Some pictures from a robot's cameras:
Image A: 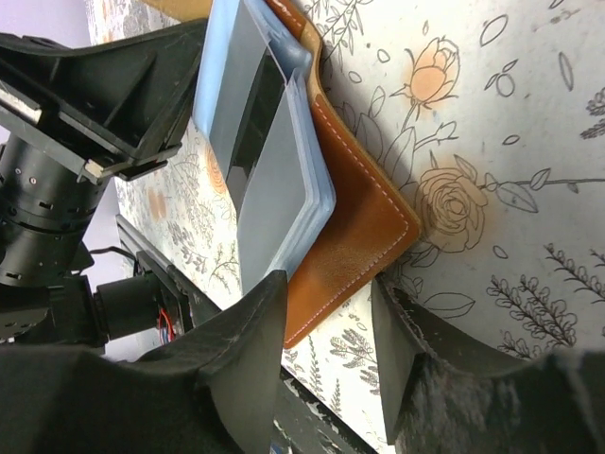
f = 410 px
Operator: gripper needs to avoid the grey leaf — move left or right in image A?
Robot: left
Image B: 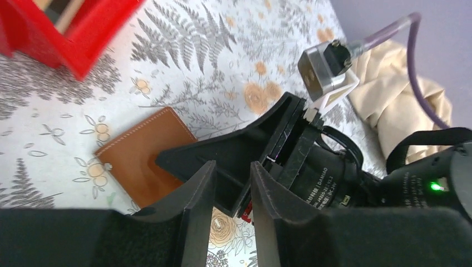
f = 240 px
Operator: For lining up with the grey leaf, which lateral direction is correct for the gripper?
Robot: left
